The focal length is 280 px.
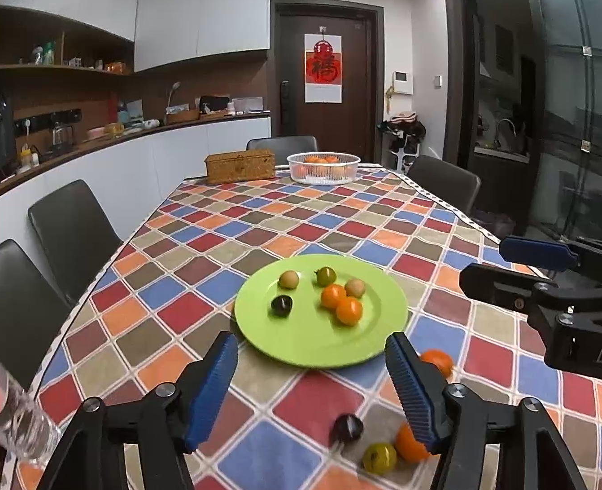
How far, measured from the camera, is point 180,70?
5.704 ft

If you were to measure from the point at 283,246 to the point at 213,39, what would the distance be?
1837 millimetres

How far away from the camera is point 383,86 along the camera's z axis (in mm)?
2048

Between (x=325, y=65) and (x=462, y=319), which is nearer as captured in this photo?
(x=462, y=319)

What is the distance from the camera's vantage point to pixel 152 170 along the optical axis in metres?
1.740

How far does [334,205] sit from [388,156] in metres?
1.818

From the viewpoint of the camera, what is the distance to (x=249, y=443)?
19.4 centimetres

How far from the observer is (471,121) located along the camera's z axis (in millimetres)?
1598

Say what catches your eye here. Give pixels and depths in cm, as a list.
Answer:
- dark fruit (348, 427): 18.8 cm

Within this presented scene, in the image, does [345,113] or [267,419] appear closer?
[267,419]

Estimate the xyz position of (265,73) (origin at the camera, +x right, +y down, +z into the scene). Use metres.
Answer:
(-0.293, -1.369, 1.891)

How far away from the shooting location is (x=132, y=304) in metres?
0.369

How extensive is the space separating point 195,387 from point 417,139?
2.359 m

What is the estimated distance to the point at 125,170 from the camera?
133.2 cm

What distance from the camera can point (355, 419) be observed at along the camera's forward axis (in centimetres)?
19.5

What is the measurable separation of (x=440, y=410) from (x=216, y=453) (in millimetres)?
211

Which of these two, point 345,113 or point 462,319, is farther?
point 345,113

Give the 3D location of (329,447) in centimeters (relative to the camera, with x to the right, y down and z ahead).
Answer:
(2.3, 17.2, 19.0)
